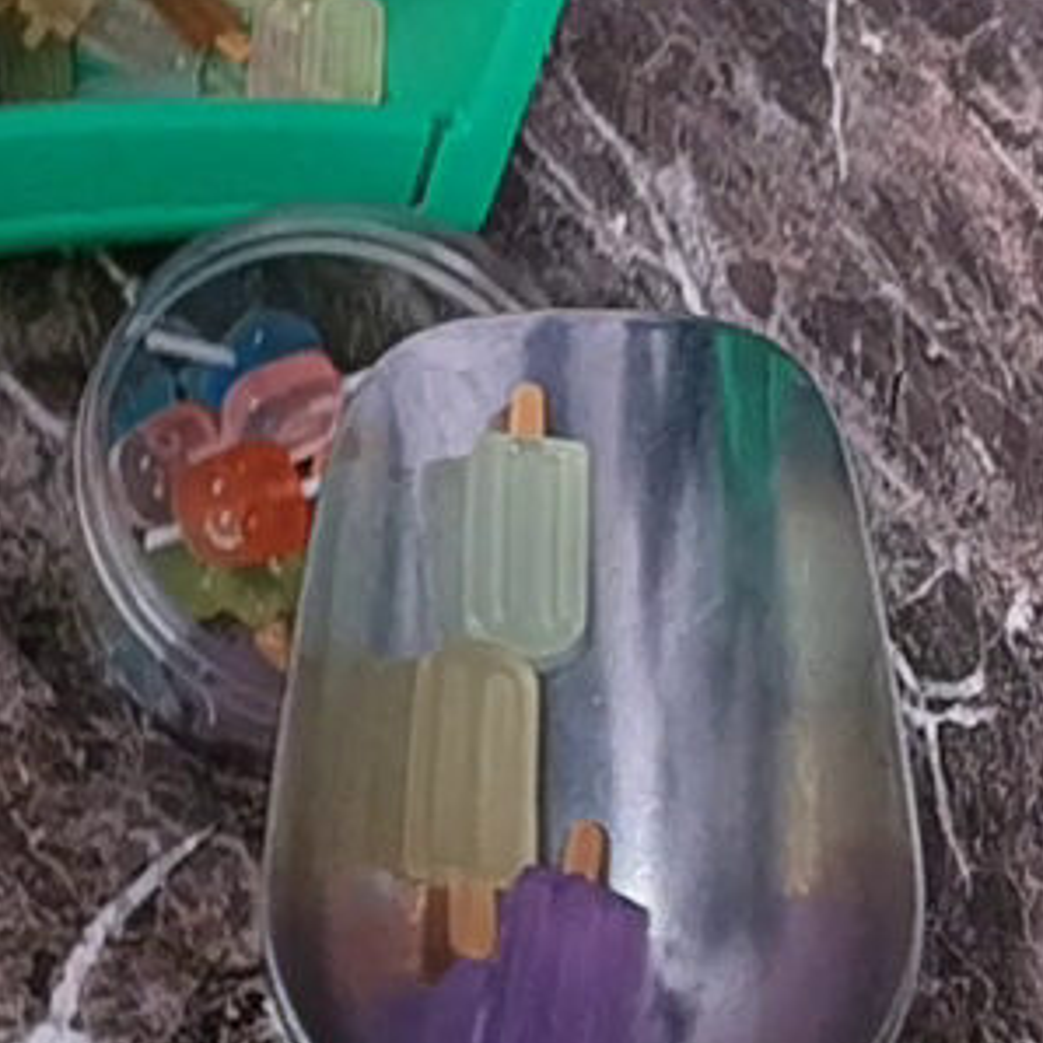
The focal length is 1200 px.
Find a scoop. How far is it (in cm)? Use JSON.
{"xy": [719, 722], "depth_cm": 11.2}
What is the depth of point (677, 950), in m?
0.102
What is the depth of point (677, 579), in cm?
11.9
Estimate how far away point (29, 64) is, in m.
0.204
